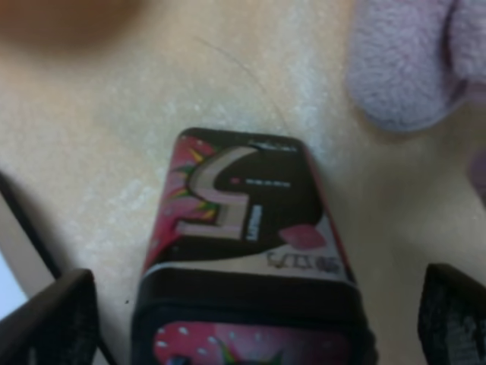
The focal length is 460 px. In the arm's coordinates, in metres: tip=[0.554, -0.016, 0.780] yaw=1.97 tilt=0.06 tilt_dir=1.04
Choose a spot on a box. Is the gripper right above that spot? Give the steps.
Box: pixel (247, 251)
Going straight down, the gripper lands at: (243, 215)
Gap right in the image ≈ -0.003 m
Gap up in the image ≈ 0.028 m (measured parallel to the ground, though from here the point appears below the landing spot)
Image right, in the arm's axes = (cos(yaw), sin(yaw)) = (cos(1.97), sin(1.97)) = (-0.389, 0.921)
Image up, in the arm's axes = (-sin(yaw), cos(yaw)) = (-0.921, -0.389)
Move = gap right × image right + gap up × image up = -0.003 × (-0.389, 0.921) + 0.028 × (-0.921, -0.389) = (-0.025, -0.014) m
New position = tip + move = (0.554, -0.016) + (-0.025, -0.014) = (0.529, -0.030) m
Distance to move = √((-0.025)² + (-0.014)²) = 0.029 m
Lined up (within 0.02 m)? 0.029 ≥ 0.02, so no
